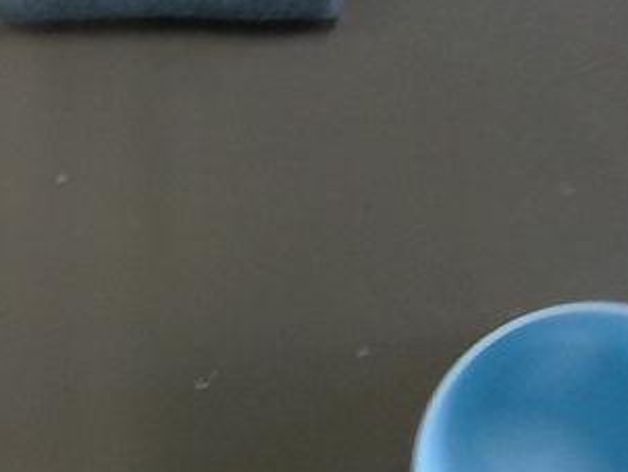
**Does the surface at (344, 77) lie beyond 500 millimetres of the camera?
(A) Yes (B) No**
(B) No

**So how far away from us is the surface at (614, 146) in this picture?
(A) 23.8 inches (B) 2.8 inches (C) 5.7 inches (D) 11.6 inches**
(D) 11.6 inches

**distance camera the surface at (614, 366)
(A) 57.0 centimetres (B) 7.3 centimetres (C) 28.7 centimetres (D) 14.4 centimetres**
(C) 28.7 centimetres

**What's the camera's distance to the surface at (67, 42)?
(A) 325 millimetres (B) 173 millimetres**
(A) 325 millimetres

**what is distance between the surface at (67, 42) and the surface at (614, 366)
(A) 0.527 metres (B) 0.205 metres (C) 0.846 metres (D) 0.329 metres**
(B) 0.205 metres

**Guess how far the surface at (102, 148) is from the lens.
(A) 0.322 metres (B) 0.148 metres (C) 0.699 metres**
(A) 0.322 metres

